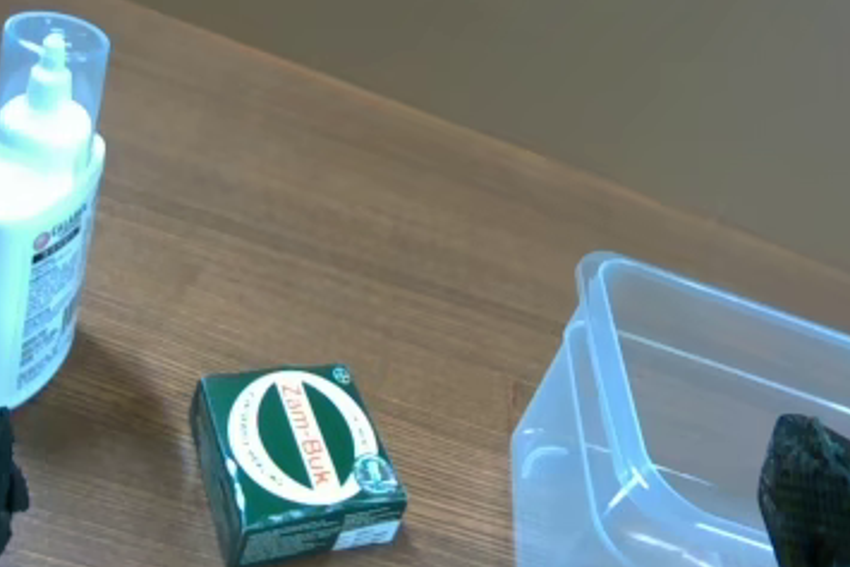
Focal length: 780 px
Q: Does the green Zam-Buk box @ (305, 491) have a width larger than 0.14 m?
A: No
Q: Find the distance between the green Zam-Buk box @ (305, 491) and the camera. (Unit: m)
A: 0.259
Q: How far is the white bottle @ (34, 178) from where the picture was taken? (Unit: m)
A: 0.230
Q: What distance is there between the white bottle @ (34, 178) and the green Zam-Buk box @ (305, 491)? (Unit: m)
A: 0.133
